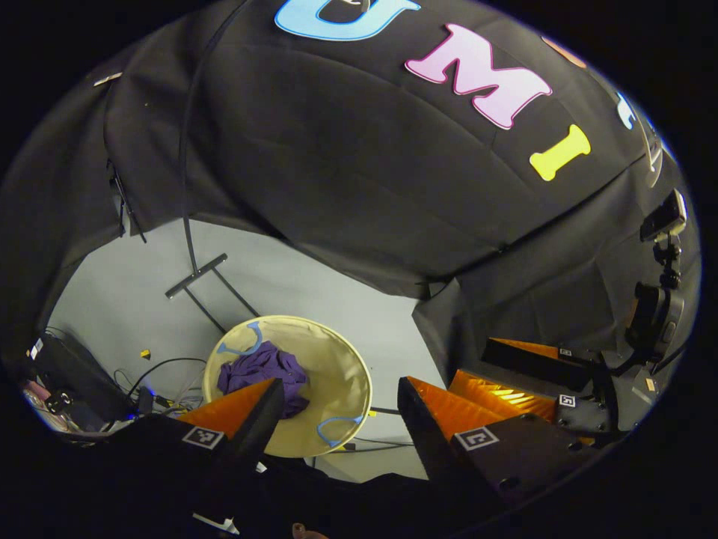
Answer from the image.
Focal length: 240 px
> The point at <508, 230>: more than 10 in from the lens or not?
Yep.
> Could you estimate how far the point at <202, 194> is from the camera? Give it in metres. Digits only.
0.683
